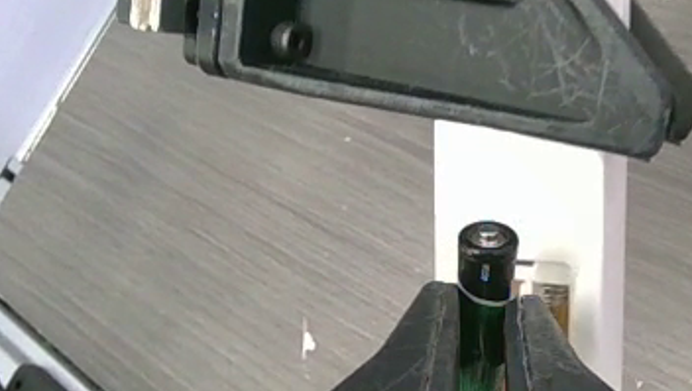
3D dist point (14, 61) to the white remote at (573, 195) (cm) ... 68
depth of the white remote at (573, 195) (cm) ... 16
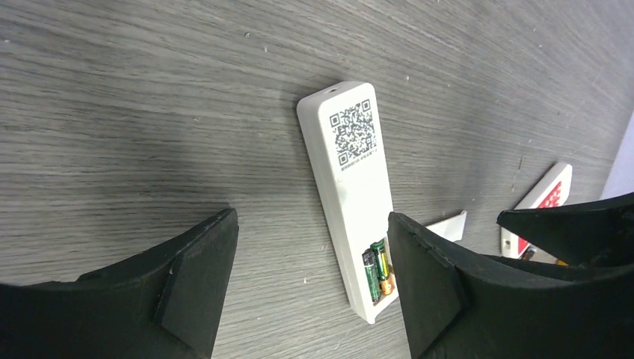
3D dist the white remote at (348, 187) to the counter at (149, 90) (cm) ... 10
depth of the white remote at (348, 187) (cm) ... 16
